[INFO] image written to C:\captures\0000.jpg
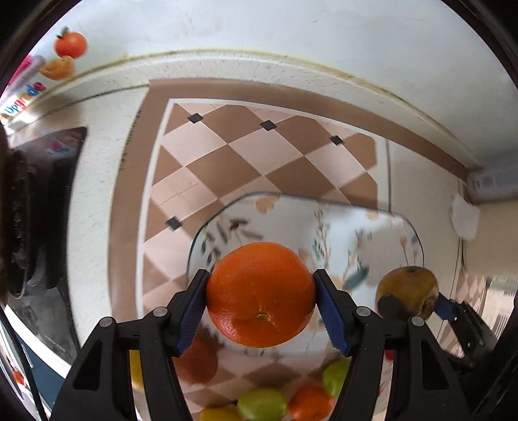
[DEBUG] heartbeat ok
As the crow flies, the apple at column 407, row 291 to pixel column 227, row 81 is 28.5 centimetres.
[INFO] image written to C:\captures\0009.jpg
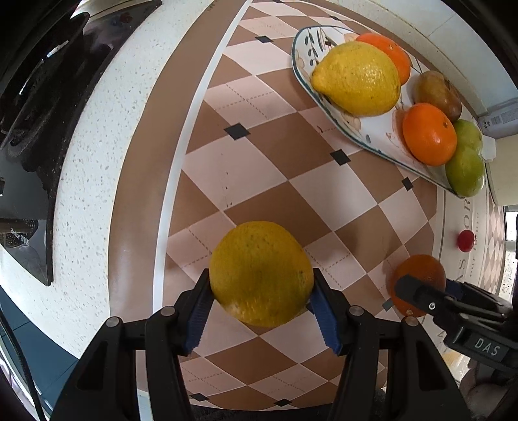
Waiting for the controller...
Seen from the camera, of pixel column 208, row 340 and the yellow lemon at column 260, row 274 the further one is pixel column 208, row 340.
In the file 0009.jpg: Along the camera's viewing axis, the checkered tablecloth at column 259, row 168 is 14.4 centimetres out.
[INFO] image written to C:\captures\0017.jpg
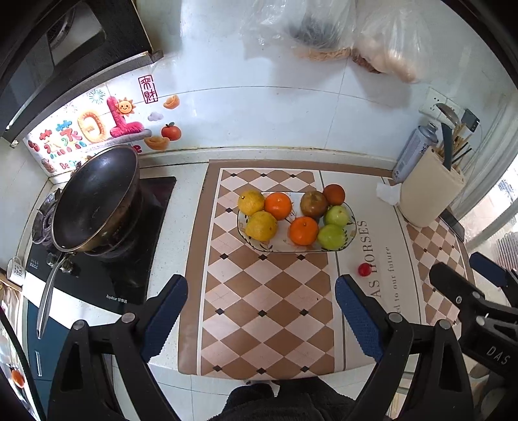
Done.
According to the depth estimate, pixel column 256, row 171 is 56.0 centimetres from the camera.
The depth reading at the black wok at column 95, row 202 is 42.1 centimetres.
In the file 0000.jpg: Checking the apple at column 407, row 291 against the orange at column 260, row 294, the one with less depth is the orange.
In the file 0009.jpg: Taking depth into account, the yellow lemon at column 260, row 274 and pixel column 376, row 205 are 12.8 centimetres apart.
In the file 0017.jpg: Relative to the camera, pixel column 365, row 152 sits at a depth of 54.8 centimetres.
